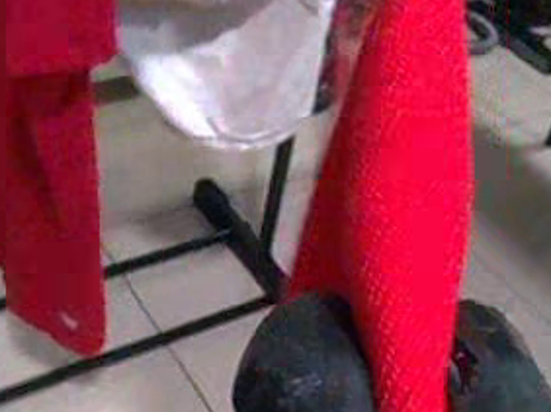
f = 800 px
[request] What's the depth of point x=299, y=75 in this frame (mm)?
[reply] The camera sees point x=299, y=75 at a depth of 777 millimetres.
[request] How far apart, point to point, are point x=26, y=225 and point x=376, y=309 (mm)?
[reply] Measured point to point, point x=26, y=225 and point x=376, y=309 are 676 millimetres apart.
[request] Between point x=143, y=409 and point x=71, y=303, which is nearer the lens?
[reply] Between point x=71, y=303 and point x=143, y=409, the one closer to the camera is point x=71, y=303.
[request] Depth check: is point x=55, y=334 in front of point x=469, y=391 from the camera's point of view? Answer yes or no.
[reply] No
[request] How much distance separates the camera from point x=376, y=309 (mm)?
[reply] From where the picture was taken, point x=376, y=309 is about 70 millimetres away.
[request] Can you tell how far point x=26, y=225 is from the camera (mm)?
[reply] The camera sees point x=26, y=225 at a depth of 706 millimetres.
